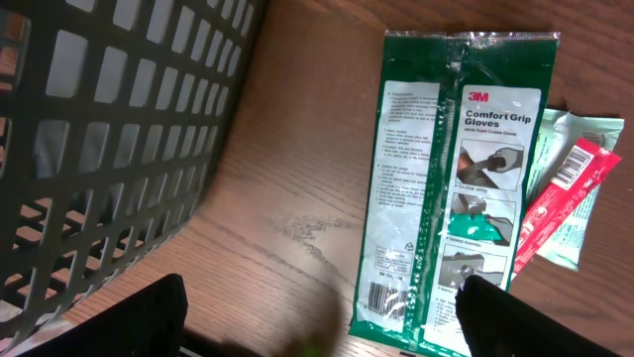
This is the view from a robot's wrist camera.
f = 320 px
Input: Depth reading at pixel (424, 219), in m? Tell me briefly.
Output: In this image, the depth of pixel (424, 219) is roughly 0.290 m.
Input: Along the viewing direction, how far away is pixel (366, 284), in m? Tell me briefly.
Output: The estimated depth of pixel (366, 284) from the camera is 0.314 m.
Input: Report the depth value at pixel (214, 238). I need it in m. Tell me briefly.
Output: Seen from the camera, pixel (214, 238) lies at a depth of 0.347 m.
Input: Where along the depth axis is pixel (514, 291), counting from the camera, in m? Tell me briefly.
Output: Pixel (514, 291) has a depth from the camera of 0.301 m.
Input: depth of pixel (435, 238)
I need it in m. Tell me briefly.
Output: The camera sees pixel (435, 238) at a depth of 0.287 m.
Input: Camera distance of pixel (596, 294), in m? Tell me briefly.
Output: The camera sees pixel (596, 294) at a depth of 0.289 m.
